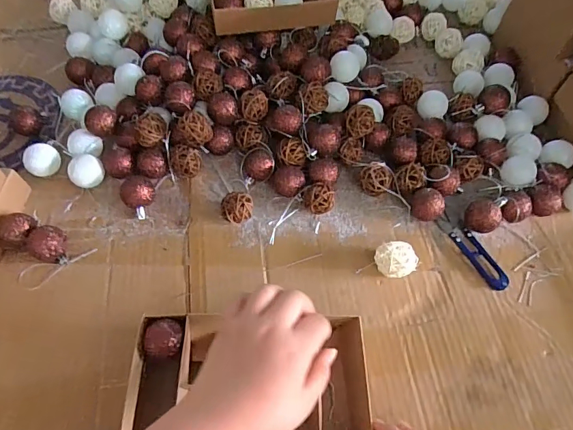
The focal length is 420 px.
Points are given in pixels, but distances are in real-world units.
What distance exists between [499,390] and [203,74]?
1.538 feet

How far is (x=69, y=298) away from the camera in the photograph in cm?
43.8

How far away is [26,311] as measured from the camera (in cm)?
43.3

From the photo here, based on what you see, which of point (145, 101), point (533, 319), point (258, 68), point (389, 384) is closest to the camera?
point (389, 384)

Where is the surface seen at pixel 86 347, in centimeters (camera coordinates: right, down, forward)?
(-19.6, 13.0, 41.6)

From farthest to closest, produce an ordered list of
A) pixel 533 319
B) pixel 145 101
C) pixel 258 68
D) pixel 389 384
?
pixel 258 68, pixel 145 101, pixel 533 319, pixel 389 384

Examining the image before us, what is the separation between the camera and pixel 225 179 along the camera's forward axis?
1.702 ft

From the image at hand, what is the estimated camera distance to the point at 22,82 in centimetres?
59.5

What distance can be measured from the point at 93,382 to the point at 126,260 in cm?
12.7

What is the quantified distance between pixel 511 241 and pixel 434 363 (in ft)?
0.587

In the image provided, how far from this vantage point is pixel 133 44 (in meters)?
0.602

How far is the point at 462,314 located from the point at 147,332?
1.035 ft

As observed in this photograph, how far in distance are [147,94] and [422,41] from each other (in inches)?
16.98

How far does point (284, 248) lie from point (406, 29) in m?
0.405

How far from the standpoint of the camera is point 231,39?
0.574 metres

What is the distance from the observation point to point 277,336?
0.300m

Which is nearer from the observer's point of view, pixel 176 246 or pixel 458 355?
pixel 458 355

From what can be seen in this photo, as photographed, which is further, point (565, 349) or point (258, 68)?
point (258, 68)

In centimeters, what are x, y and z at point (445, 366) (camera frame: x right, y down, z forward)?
(15.5, 14.8, 41.5)

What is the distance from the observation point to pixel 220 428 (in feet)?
0.902

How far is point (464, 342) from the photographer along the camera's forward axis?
16.82 inches

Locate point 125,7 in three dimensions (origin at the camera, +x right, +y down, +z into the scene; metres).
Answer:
(-0.235, -0.303, 0.620)

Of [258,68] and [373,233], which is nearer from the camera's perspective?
[373,233]
